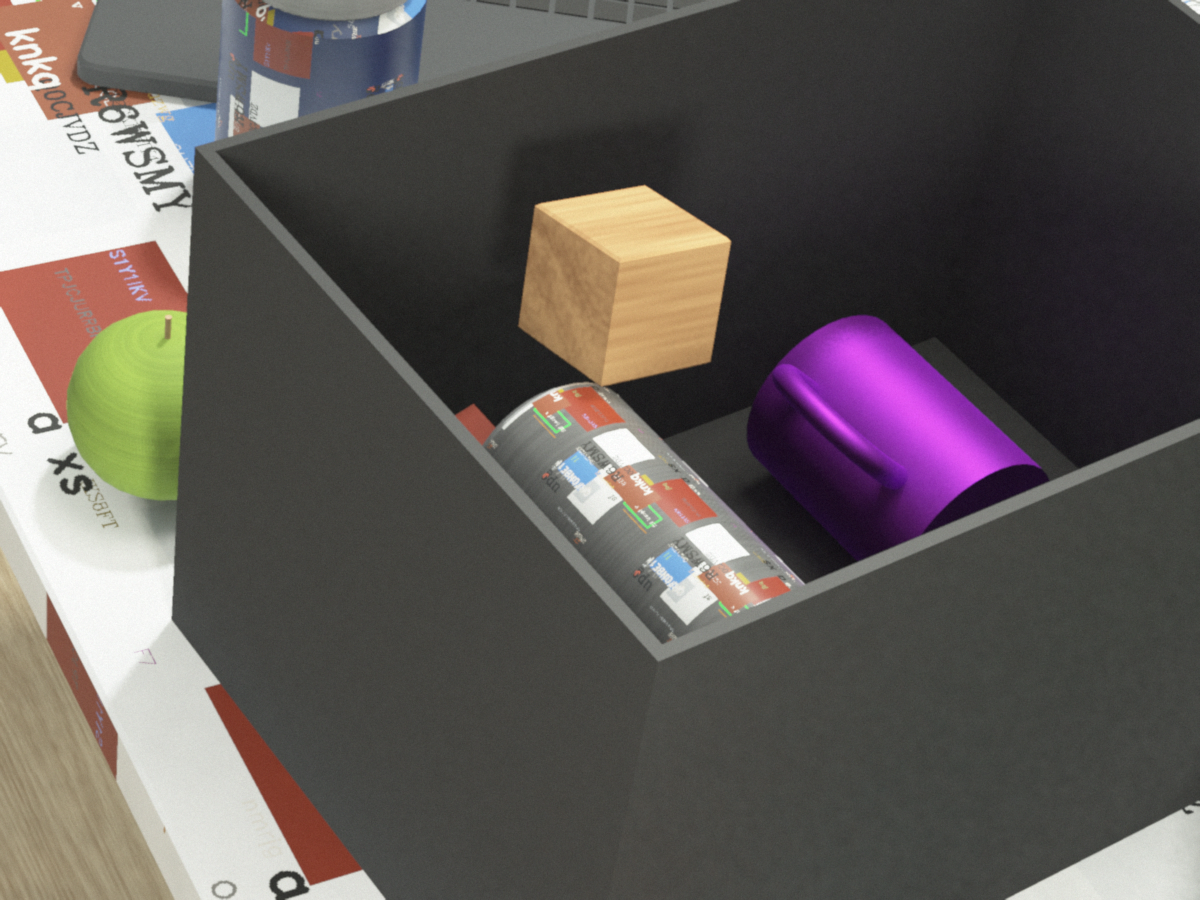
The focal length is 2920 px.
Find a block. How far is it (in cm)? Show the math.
Position in the image: (623, 284)
Endpoints: (526, 273), (720, 299)
Apparent span = √((720 − 526)² + (299 − 273)²) = 196 px
Actual span ≈ 6.6 cm
Depth = focal length × actual span ÷ apparent span = 2920 × 6.6 ÷ 196 = 98.3 cm
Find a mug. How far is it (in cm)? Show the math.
Position in the image: (879, 439)
Endpoints: (816, 519), (951, 385)
Apparent span = √((951 − 816)² + (519 − 385)²) = 190 px
Actual span ≈ 7.4 cm
Depth = focal length × actual span ÷ apparent span = 2920 × 7.4 ÷ 190 = 113.7 cm
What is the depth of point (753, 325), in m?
1.191
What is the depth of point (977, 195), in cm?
122.5
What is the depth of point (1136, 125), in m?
1.132
